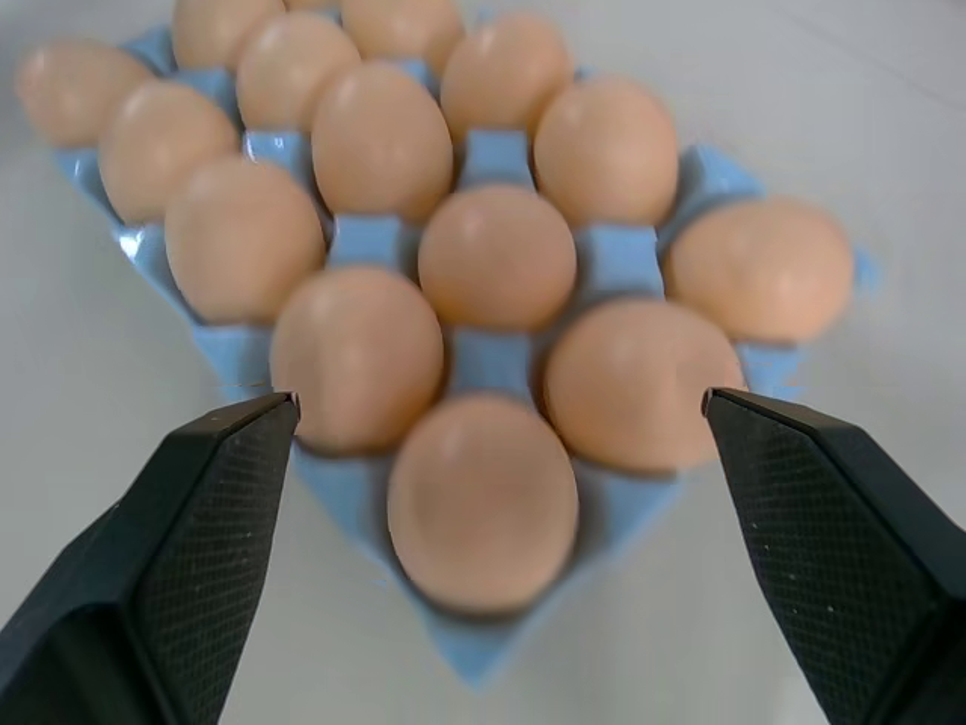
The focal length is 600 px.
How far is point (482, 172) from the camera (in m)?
0.169
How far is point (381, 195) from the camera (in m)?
0.163
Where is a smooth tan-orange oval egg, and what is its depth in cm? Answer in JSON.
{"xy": [480, 482], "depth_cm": 11.4}
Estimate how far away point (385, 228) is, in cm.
16.3
